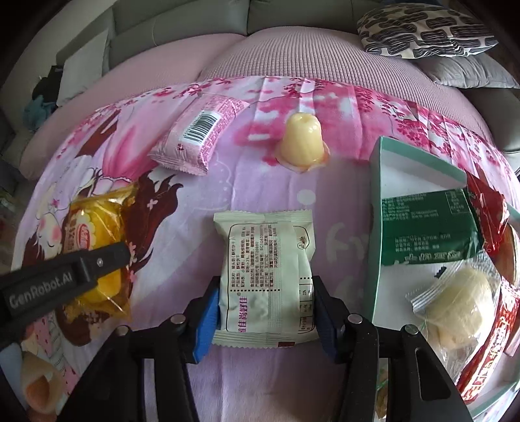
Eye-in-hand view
Estimate the white snack packet at <265, 253>'s real width, not how big it looks in the image. Report lengths in millimeters.
about 49 millimeters
Quick one: depth of the green packet at <429, 223>, in millimeters?
about 89 millimeters
Order the white snack packet at <265, 253> and the pink packet at <198, 133> by distance to the camera: which is closest?
the white snack packet
Work out how far the pink packet at <198, 133> is from the pale yellow jelly cup at <302, 143>. Report lengths in millimeters.
about 83 millimeters
